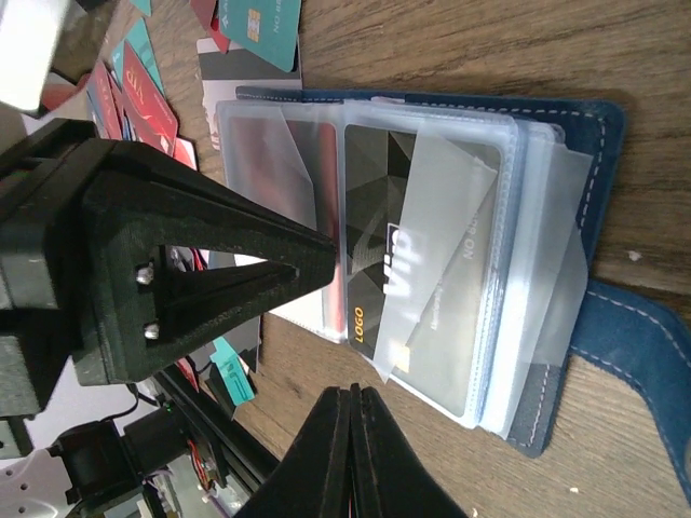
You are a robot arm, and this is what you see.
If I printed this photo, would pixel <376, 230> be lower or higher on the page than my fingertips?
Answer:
higher
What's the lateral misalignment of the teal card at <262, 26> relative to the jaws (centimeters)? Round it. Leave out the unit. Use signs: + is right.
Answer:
-3
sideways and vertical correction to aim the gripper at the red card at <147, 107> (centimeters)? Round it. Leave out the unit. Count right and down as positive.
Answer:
(-14, -4)
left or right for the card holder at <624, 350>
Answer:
right
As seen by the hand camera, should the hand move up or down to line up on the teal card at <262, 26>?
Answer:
up
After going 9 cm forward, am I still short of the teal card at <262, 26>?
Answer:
yes
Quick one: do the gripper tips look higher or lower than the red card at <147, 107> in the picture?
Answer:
lower
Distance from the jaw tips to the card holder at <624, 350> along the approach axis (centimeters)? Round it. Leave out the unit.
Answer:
1
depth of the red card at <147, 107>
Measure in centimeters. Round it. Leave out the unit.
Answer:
28
